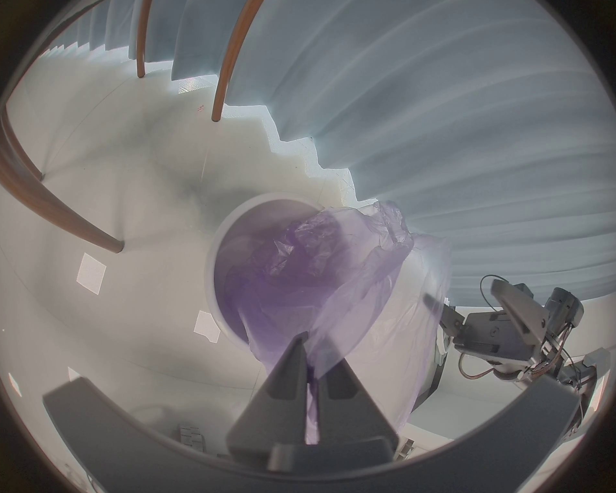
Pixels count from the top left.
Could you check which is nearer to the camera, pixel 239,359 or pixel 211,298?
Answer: pixel 211,298
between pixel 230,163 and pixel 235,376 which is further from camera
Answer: pixel 230,163
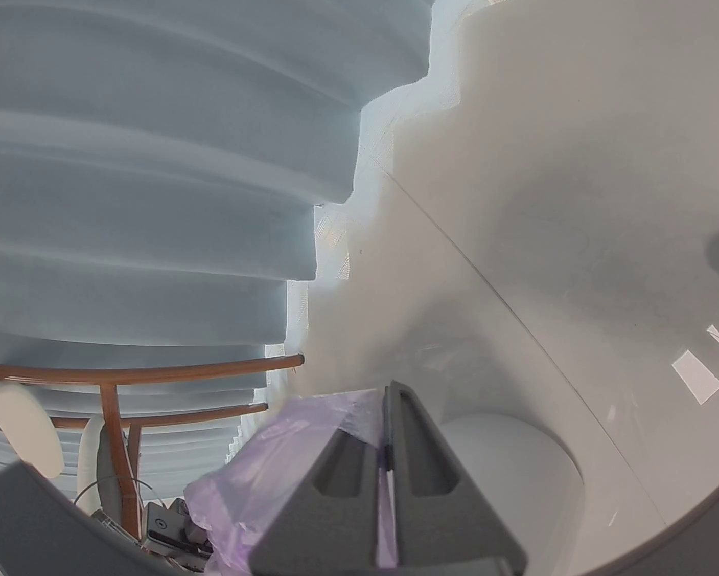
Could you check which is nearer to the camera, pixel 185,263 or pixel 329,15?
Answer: pixel 329,15
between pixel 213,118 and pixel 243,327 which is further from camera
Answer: pixel 243,327
